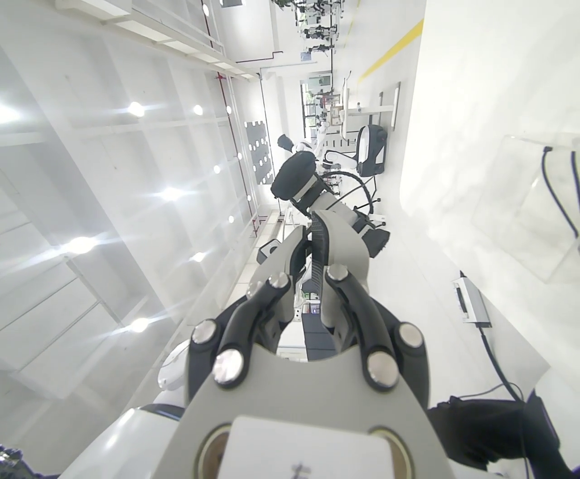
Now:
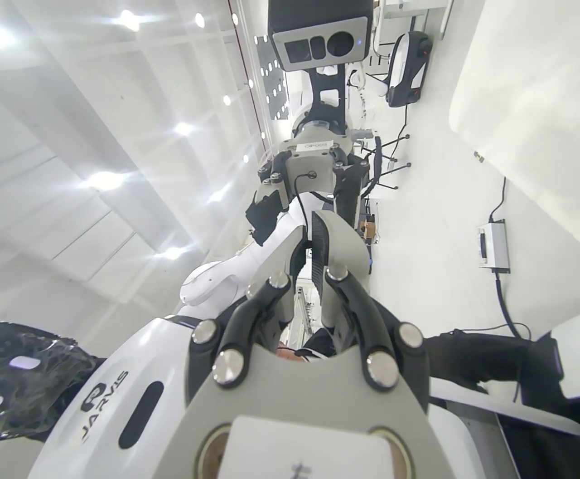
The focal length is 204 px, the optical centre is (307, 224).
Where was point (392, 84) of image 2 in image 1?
[360, 160]
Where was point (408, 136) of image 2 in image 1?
[379, 199]
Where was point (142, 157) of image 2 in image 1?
[124, 221]
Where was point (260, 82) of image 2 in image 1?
[248, 155]
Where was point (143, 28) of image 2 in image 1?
[147, 114]
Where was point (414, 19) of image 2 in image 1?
[371, 117]
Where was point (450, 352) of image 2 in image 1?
[451, 426]
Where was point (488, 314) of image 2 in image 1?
[483, 374]
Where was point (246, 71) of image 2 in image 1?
[236, 147]
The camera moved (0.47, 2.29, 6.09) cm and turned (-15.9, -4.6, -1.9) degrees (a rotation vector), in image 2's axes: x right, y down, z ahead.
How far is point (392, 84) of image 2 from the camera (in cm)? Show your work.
Same point in image 1: (360, 160)
Lens distortion: small
With the camera's turn undone = (360, 160) rotated by (15.9, 4.6, 1.9) degrees = (391, 89)
Disparity in y = 89 - 84 = 5 px, too small to triangulate
Depth by eye: about 240.1 cm
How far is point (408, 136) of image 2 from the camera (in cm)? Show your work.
Same point in image 1: (379, 199)
Lens distortion: small
With the camera's turn undone = (379, 199) rotated by (15.9, 4.6, 1.9) degrees = (406, 139)
Disparity in y = 139 - 136 = 3 px, too small to triangulate
Depth by eye: about 274.5 cm
